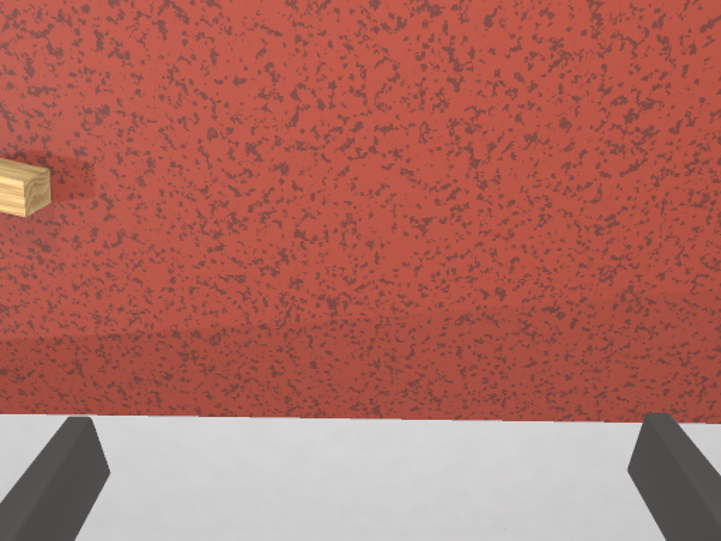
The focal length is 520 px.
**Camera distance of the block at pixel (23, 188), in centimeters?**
23.4 cm

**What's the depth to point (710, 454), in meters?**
1.201 m

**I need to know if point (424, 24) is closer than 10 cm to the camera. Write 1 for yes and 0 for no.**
0

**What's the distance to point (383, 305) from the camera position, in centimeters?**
27.9 cm

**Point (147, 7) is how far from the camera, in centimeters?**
21.8 cm

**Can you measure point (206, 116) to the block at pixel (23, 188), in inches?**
3.5 in

